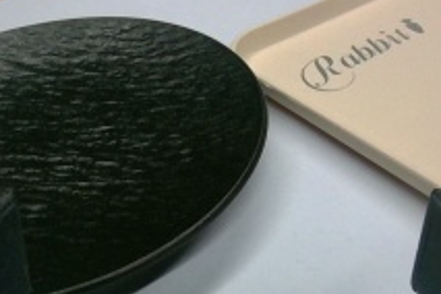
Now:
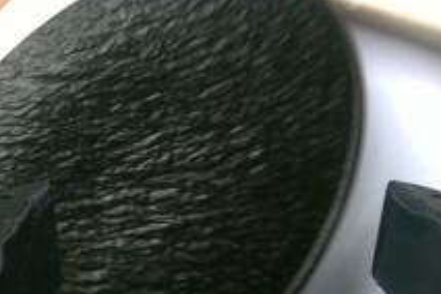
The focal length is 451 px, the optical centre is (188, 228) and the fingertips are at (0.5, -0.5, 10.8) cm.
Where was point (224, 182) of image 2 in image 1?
[158, 164]
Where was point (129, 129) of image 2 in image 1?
[85, 118]
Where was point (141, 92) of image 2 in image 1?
[101, 97]
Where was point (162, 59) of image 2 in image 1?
[124, 80]
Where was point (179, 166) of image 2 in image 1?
[123, 150]
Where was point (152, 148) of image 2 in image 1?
[102, 134]
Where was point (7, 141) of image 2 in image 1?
out of view
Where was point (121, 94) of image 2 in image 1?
[83, 94]
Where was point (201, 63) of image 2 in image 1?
[155, 90]
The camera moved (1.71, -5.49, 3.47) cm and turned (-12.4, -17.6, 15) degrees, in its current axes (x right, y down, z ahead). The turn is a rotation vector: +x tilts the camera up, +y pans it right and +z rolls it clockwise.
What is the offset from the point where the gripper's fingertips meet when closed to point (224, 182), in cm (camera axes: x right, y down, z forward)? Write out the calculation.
Match in image 1: (158, 164)
Lens distortion: small
With the camera's turn undone = (158, 164) rotated by (12.4, 17.6, -15) degrees = (269, 49)
Disparity in y = 49 - 182 = -133 px
Pixels from centre = 49 - 228 = -179 px
Depth = (focal length * move down - pixels from centre * move ahead) / disparity = (451 * (-5.49) - (-179) * 3.47) / (-133) = (-2475.99 - (-621.13)) / (-133) = -1854.86 / (-133) = 13.9 cm
Right of the camera = (x - centre x) * depth / focal length = (224 - 188) * 13.9 / 451 = 1.1 cm
Down from the camera = (y - centre y) * depth / focal length = (182 - 228) * 13.9 / 451 = -1.4 cm
Offset = (right, down, depth) - fingertips = (1.1, -1.4, 13.9) - (0.5, -0.5, 10.8) = (0.6, -0.9, 3.1) cm
Between the fingers? no
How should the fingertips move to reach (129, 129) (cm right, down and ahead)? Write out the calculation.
Match in image 1: (85, 118)
Lens distortion: small
With the camera's turn undone = (85, 118) rotated by (12.4, 17.6, -15) degrees = (183, 28)
Disparity in y = 28 - 129 = -101 px
Pixels from centre = 28 - 228 = -200 px
Depth = (focal length * move down - pixels from centre * move ahead) / disparity = (451 * (-5.49) - (-200) * 3.47) / (-101) = (-2475.99 - (-694)) / (-101) = -1781.99 / (-101) = 17.6 cm
Right of the camera = (x - centre x) * depth / focal length = (129 - 188) * 17.6 / 451 = -2.3 cm
Down from the camera = (y - centre y) * depth / focal length = (129 - 228) * 17.6 / 451 = -3.9 cm
Offset = (right, down, depth) - fingertips = (-2.3, -3.9, 17.6) - (0.5, -0.5, 10.8) = (-2.8, -3.4, 6.8) cm
Between the fingers? no
